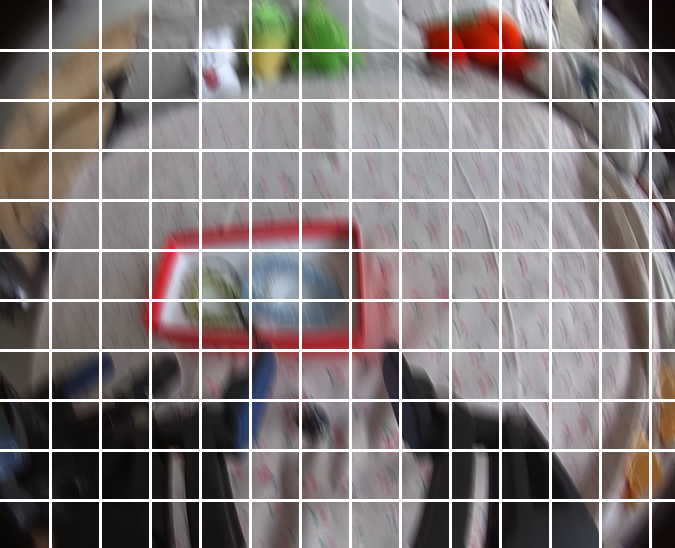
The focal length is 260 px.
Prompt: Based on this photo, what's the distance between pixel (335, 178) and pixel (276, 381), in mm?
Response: 224

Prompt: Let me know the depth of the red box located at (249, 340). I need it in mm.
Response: 178

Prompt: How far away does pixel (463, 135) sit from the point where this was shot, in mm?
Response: 306

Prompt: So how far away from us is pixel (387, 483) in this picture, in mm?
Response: 148

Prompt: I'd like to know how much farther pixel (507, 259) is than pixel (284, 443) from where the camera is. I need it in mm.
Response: 46

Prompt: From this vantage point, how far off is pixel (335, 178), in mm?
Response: 281

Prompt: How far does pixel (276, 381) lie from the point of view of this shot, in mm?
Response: 202

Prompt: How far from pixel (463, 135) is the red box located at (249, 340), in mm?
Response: 395

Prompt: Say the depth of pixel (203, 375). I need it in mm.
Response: 207

